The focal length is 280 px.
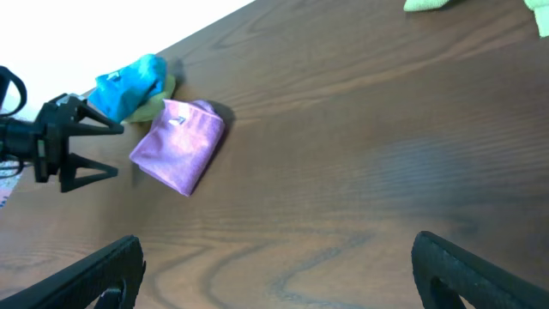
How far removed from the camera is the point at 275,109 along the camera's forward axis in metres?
0.40

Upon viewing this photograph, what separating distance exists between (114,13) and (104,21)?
43 millimetres

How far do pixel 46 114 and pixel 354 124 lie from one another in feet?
1.29

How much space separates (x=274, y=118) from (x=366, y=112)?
129mm

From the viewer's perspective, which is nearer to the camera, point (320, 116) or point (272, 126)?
point (320, 116)

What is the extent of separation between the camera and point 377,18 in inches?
15.29

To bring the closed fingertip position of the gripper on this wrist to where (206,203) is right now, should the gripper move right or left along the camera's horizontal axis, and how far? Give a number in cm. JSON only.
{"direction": "left", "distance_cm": 9.0}

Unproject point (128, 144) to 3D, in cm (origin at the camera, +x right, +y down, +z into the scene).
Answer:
(-30.1, -1.8, 57.9)

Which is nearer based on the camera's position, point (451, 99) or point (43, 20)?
point (451, 99)

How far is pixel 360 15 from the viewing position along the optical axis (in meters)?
0.41

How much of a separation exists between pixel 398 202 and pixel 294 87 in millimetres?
222

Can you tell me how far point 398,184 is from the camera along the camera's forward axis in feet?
0.87

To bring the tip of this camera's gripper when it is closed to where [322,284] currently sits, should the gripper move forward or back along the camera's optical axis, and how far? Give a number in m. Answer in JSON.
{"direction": "forward", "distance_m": 0.162}

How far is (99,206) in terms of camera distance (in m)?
0.52

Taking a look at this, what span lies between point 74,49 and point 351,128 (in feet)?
2.83

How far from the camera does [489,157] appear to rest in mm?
238

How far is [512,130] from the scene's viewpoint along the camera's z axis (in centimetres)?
23.8

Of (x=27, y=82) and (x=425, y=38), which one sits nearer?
(x=425, y=38)

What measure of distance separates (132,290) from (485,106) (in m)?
0.31

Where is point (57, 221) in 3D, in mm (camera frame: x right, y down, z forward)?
(-446, 143, 574)

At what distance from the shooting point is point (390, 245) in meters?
0.24

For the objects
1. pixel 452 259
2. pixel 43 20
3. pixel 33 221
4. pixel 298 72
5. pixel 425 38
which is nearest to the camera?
pixel 452 259

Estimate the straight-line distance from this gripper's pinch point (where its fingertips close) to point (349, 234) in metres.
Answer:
0.19

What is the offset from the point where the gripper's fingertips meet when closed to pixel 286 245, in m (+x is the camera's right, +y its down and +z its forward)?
(0.016, 0.062, 0.199)

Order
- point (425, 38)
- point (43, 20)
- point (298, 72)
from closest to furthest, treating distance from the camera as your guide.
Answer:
point (425, 38) < point (298, 72) < point (43, 20)

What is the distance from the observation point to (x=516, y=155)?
0.750 ft

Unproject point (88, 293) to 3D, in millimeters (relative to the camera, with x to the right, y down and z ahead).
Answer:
(-46, 35, 69)
